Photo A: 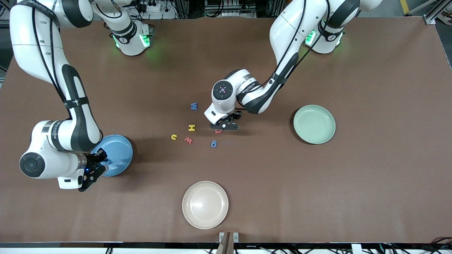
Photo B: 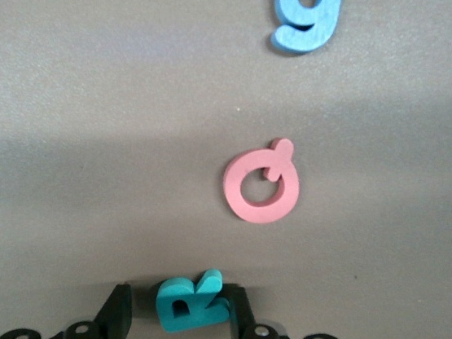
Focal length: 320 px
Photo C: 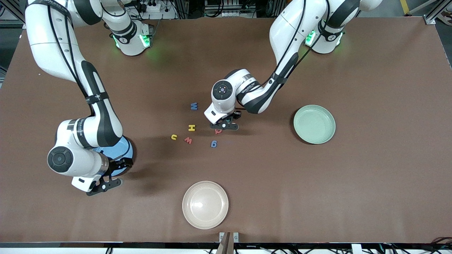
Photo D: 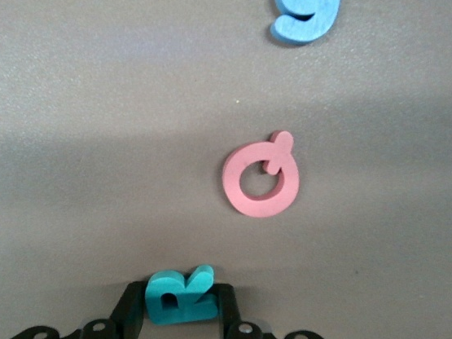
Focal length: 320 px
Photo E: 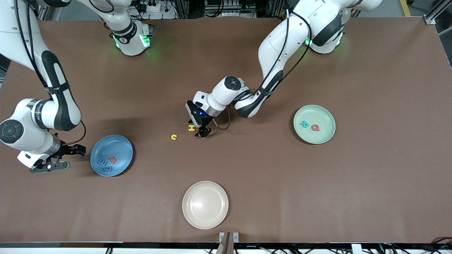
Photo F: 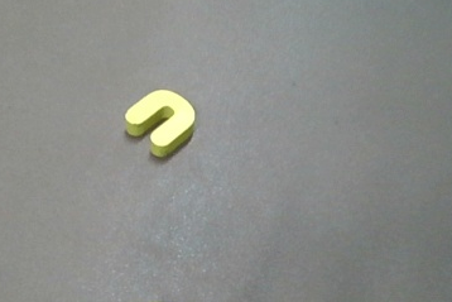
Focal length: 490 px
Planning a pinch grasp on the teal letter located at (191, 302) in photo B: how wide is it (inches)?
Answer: 1 in
